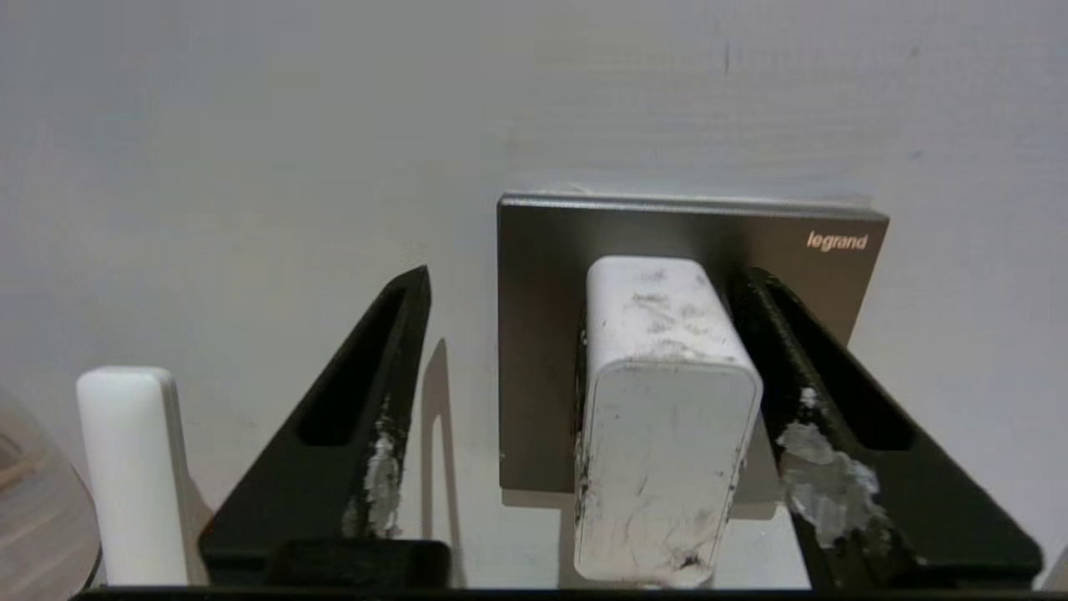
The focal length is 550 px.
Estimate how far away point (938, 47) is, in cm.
11.5
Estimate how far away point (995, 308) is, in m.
0.143
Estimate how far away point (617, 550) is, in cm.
10.6
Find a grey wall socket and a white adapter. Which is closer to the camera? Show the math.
Grey wall socket: pixel (543, 335), depth ≈ 14.1 cm
White adapter: pixel (668, 417), depth ≈ 9.3 cm
Compare the depths: 9.3 < 14.1
Answer: white adapter
